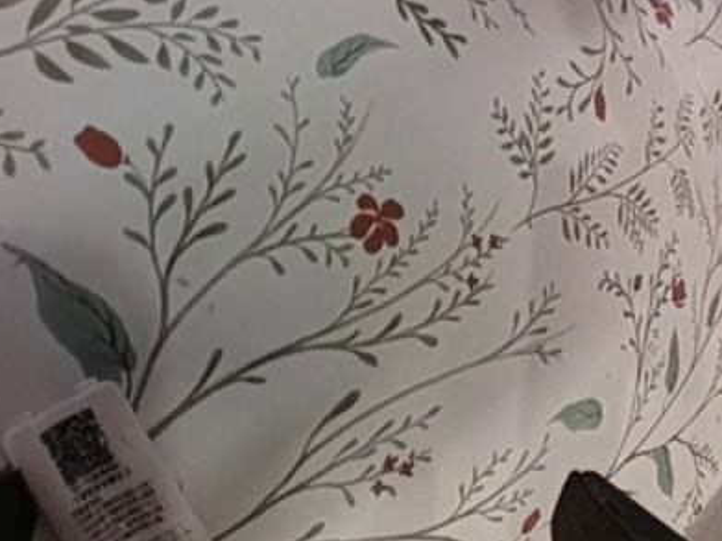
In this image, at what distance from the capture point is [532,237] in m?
0.17

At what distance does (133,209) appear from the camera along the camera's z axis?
0.359 ft

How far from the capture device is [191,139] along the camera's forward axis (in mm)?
116

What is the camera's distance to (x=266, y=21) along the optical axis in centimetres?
12.5

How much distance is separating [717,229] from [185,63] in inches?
9.05

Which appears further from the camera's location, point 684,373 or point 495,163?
point 684,373

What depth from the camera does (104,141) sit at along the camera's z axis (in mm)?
106

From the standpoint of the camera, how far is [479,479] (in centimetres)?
15.8

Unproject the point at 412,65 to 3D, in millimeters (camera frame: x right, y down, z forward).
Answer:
(13, -50, 148)

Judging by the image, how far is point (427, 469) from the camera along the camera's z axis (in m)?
0.15

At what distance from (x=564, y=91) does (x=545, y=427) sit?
100mm

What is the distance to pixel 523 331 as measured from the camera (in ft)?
0.55

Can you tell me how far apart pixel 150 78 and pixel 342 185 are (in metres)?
0.05

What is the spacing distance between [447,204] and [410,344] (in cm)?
3.5

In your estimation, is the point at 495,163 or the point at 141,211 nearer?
the point at 141,211

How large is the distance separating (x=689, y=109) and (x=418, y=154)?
15.7 centimetres

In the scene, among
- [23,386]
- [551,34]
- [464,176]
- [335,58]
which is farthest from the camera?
[551,34]

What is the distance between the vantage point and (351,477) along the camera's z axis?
0.14 m

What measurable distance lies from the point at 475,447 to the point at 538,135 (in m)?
0.09

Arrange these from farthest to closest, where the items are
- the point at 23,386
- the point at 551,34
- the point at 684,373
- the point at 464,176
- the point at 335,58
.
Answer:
the point at 684,373
the point at 551,34
the point at 464,176
the point at 335,58
the point at 23,386

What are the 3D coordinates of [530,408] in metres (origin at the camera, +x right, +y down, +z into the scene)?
(0.047, 0.039, 0.169)

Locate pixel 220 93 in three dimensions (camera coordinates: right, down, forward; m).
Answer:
(-0.028, -0.035, 0.119)

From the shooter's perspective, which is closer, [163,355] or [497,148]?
[163,355]
